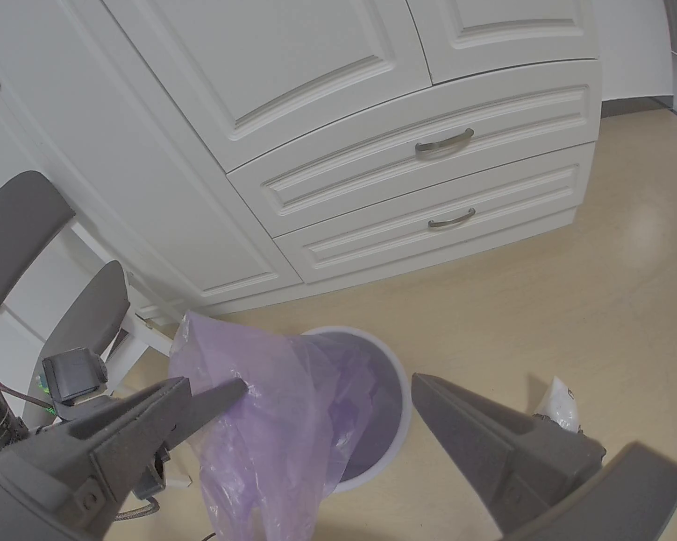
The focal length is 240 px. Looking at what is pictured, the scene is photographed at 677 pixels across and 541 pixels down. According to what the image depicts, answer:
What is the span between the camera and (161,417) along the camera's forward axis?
0.060 m

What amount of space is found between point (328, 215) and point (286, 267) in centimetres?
19.9

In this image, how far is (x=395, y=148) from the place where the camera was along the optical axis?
39.8cm

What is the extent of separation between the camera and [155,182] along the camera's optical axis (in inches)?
15.80

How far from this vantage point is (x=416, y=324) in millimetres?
581

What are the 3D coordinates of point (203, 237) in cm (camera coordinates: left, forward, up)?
(32.8, 53.0, 8.0)

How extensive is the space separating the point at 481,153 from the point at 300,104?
0.341 m

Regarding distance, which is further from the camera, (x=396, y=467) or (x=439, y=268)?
(x=439, y=268)

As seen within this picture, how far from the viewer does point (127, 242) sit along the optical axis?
0.517 metres

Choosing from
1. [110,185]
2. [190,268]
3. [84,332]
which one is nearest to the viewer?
[84,332]

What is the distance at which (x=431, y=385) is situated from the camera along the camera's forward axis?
84 millimetres

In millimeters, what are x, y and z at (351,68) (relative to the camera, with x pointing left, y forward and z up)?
(-31, 300, 301)

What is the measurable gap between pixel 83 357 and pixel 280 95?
410mm

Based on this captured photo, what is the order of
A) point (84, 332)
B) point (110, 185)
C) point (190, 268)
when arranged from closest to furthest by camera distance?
point (84, 332)
point (110, 185)
point (190, 268)

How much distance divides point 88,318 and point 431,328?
715 millimetres

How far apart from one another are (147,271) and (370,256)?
67.8 cm

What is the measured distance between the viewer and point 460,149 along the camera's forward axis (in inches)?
15.87

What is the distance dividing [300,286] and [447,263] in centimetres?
42.0

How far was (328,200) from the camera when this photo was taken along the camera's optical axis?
1.554 ft

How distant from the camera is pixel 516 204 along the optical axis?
501mm

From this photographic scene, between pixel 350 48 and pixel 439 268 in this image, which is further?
pixel 439 268

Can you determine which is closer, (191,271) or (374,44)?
(374,44)

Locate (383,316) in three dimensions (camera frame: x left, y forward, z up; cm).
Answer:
(-11.7, 62.4, -11.8)
